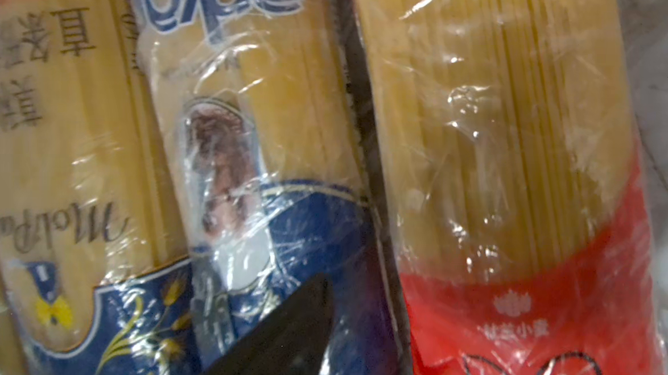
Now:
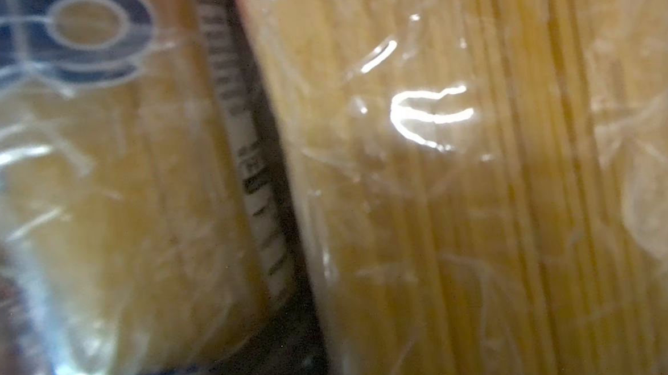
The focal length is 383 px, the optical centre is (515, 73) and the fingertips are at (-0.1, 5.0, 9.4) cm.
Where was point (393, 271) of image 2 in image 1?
[430, 139]
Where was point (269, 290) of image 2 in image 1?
[358, 154]
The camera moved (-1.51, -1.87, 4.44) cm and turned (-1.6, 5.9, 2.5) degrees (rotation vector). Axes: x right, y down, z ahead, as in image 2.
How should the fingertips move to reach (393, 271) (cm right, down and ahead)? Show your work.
Match in image 1: (430, 139)
Lens distortion: small
Corrected for the turn = (430, 139) rotated by (1.6, -5.9, -2.5) degrees = (391, 134)
Parallax in y = 134 - 271 = -137 px
Pixels from centre = 134 - 73 = 61 px
Depth = (focal length * move down - pixels from centre * move ahead) / parallax = (383 * (-1.87) - 61 * 4.44) / (-137) = (-716.21 - 270.84) / (-137) = -987.05 / (-137) = 7.2 cm
Right of the camera ~ -2.3 cm
Down from the camera ~ 3.5 cm
Offset = (right, down, depth) - fingertips = (-2.3, 3.5, 7.2) - (-0.1, 5.0, 9.4) = (-2.2, -1.5, -2.2) cm
Between the fingers? no
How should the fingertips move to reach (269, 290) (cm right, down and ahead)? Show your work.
Match in image 1: (358, 154)
Lens distortion: small
Corrected for the turn = (358, 154) rotated by (1.6, -5.9, -2.5) degrees = (315, 154)
Parallax in y = 154 - 290 = -136 px
Pixels from centre = 154 - 73 = 81 px
Depth = (focal length * move down - pixels from centre * move ahead) / parallax = (383 * (-1.87) - 81 * 4.44) / (-136) = (-716.21 - 359.64) / (-136) = -1075.85 / (-136) = 7.9 cm
Right of the camera ~ -5.1 cm
Down from the camera ~ 4.2 cm
Offset = (right, down, depth) - fingertips = (-5.1, 4.2, 7.9) - (-0.1, 5.0, 9.4) = (-5.0, -0.8, -1.5) cm
Between the fingers? maybe
